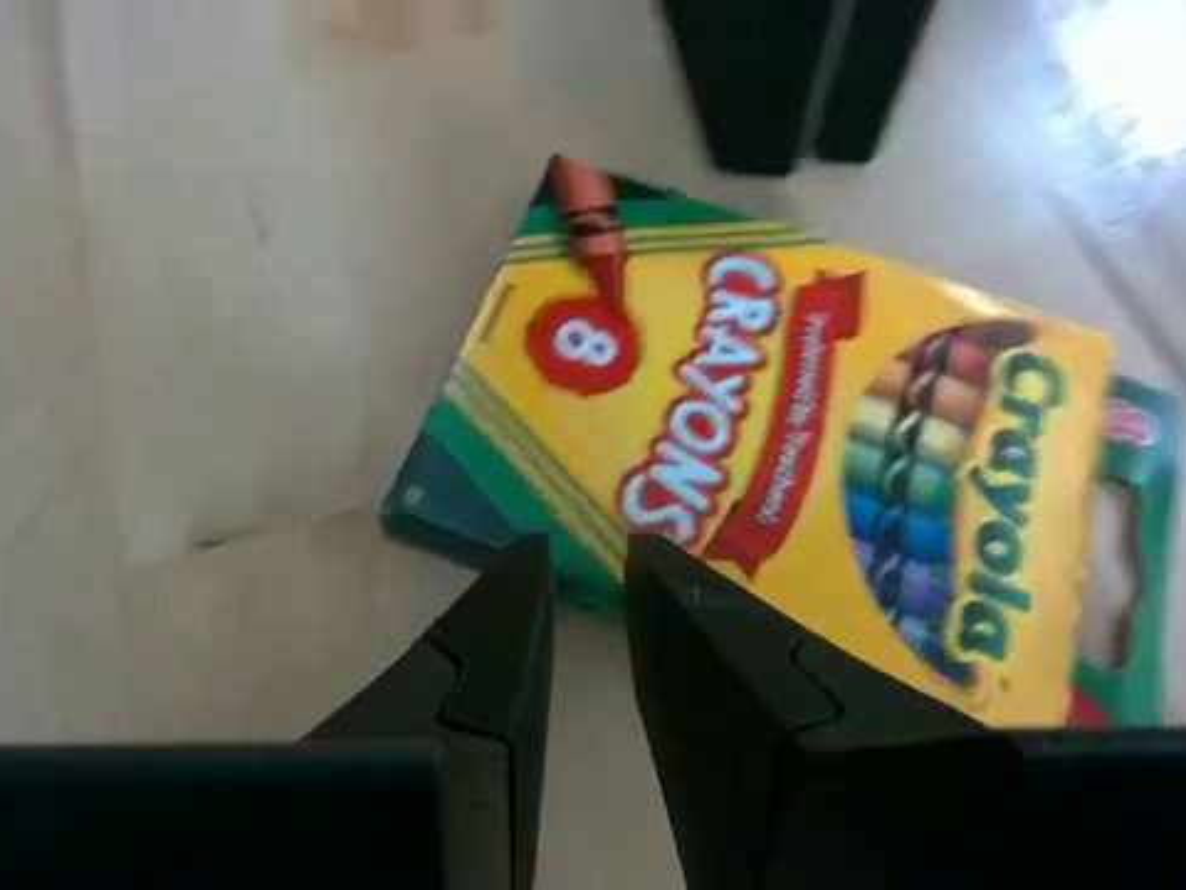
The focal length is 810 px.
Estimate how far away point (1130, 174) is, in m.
0.155
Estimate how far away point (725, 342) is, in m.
0.127
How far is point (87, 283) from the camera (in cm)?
14.2
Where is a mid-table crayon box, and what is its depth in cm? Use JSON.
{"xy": [730, 386], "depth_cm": 12.4}
